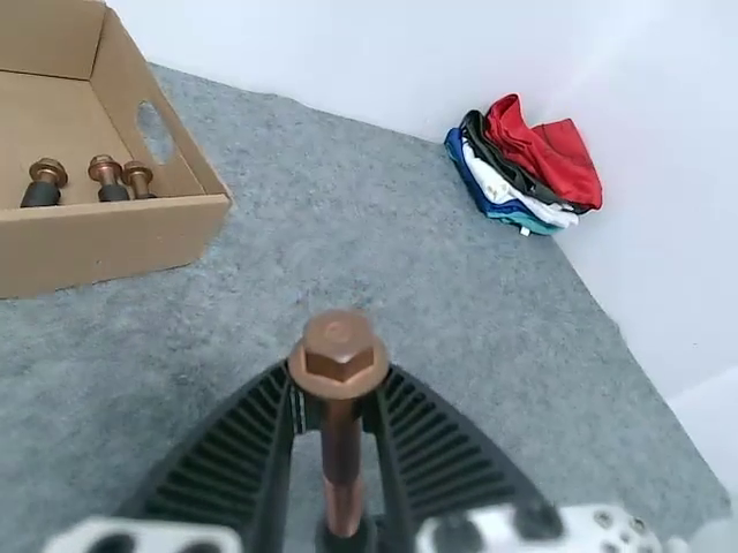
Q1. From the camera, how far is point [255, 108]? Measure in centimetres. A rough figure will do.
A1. 52 centimetres.

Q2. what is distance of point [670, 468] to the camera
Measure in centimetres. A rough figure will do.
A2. 55 centimetres.

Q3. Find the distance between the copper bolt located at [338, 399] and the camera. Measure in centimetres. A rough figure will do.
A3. 11 centimetres.

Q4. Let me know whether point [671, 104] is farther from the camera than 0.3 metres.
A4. Yes.

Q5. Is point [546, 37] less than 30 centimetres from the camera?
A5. No.

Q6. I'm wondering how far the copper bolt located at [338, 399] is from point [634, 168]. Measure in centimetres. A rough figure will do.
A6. 67 centimetres.

